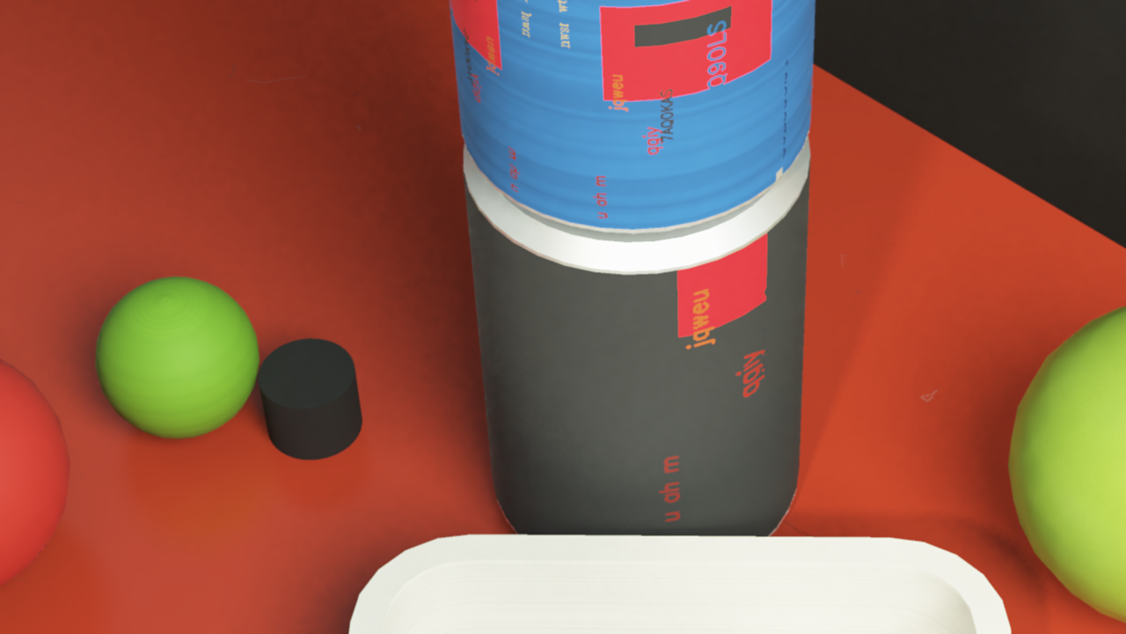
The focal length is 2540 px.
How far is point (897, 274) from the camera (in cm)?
66.3
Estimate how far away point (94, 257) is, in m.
0.681
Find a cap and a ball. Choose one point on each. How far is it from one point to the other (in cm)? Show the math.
Cap: at (310, 399), depth ≈ 61.5 cm
Ball: at (177, 357), depth ≈ 60.5 cm
Gap in the image plane ≈ 3.3 cm
Depth gap = 61.5 − 60.5 = 1.0 cm
Total distance = √(gap in the image plane² + depth gap²) = √(3.3² + 1.0²) = 3.4 cm
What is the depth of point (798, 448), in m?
0.598
